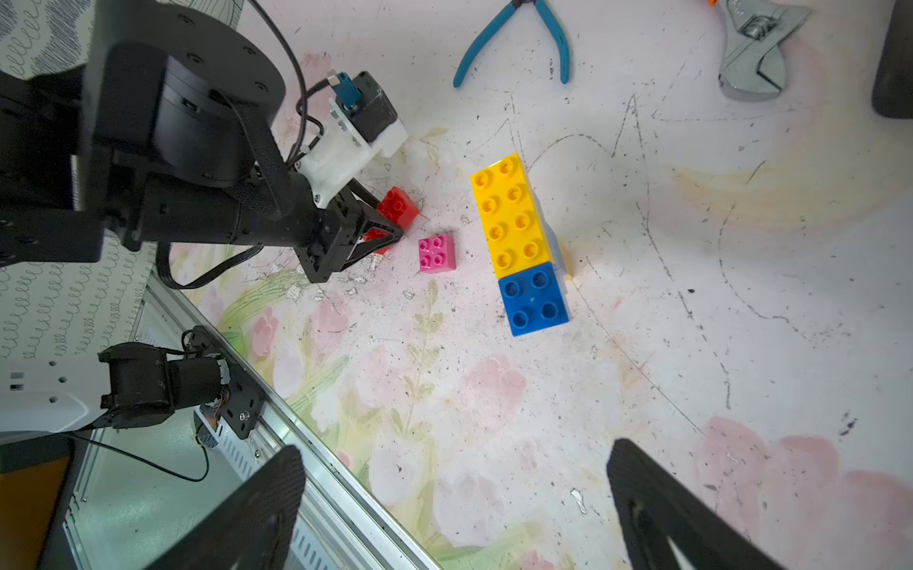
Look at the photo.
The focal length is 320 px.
In the approach direction, what's the distance between the fingertips and the yellow toy brick at x=509, y=212? 4.7 inches
The yellow toy brick at x=509, y=212 sits on which side of the fingers, left or right? Right
With 4 inches more along my pointing direction, would I still be short of the pink square brick at x=435, y=248? True or false? True
fingertips to the dark blue square brick at x=530, y=289, full move in tool frame pls 1.7 inches right, 0.2 inches up, 3.7 inches forward
For the next grasp on the pink square brick at x=435, y=248, shift left or shift right? Left
